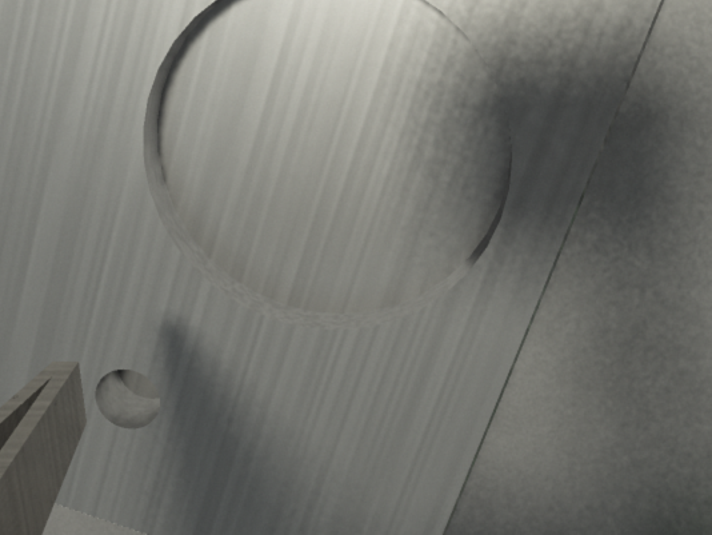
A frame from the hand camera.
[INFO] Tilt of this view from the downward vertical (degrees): 22°
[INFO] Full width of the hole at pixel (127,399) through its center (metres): 0.010 m
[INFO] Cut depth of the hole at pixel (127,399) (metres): 0.010 m
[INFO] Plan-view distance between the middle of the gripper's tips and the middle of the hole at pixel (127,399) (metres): 0.053 m
